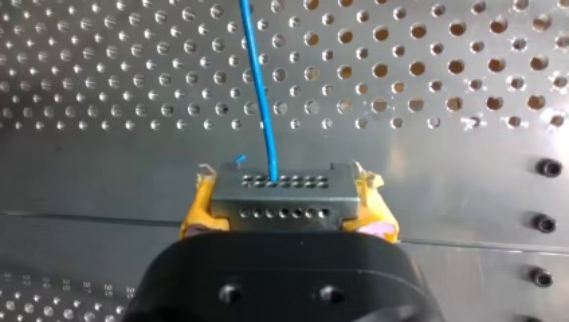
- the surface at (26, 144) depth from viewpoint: 31.7 centimeters.
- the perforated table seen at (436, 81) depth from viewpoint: 23.9 centimeters.
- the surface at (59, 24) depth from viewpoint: 29.5 centimeters.
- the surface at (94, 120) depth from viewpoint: 29.6 centimeters.
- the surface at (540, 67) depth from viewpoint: 22.4 centimeters.
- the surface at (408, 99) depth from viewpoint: 24.5 centimeters.
